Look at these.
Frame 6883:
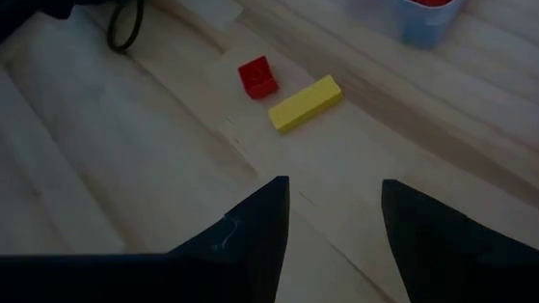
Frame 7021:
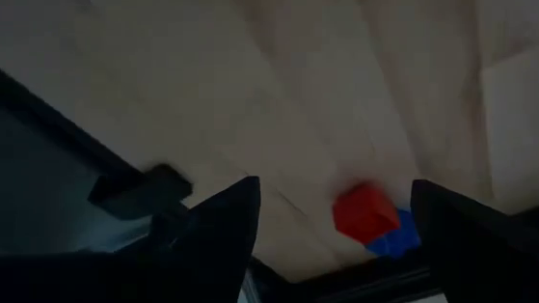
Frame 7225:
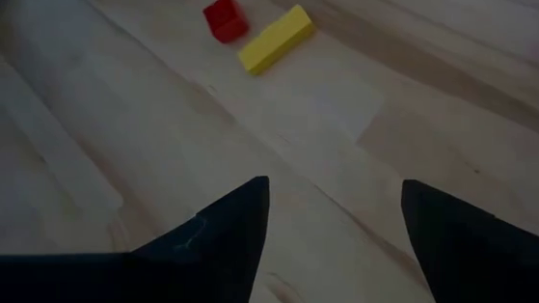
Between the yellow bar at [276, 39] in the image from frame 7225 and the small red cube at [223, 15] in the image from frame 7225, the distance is 6 cm.
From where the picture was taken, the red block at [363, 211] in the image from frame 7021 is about 20 cm away.
